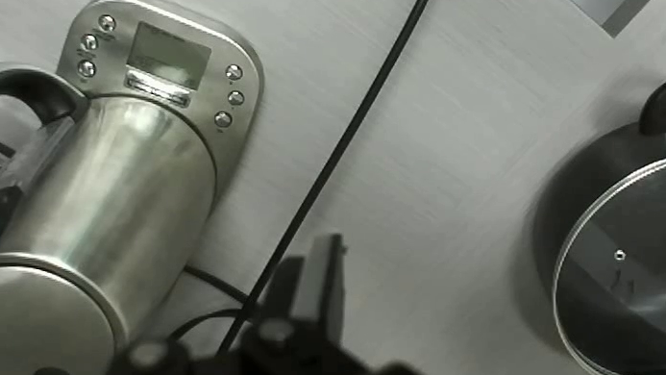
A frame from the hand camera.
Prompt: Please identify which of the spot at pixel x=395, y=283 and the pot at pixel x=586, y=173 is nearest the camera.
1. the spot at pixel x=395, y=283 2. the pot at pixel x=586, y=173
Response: 2. the pot at pixel x=586, y=173

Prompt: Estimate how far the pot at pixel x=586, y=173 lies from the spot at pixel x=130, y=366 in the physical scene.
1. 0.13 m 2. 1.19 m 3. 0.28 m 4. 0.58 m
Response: 4. 0.58 m

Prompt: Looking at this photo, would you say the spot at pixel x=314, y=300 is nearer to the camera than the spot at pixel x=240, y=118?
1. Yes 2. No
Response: 1. Yes

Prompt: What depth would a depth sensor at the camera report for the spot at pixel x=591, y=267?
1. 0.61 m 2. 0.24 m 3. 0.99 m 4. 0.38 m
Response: 1. 0.61 m

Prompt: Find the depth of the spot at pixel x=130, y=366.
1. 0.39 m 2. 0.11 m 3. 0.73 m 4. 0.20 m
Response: 2. 0.11 m

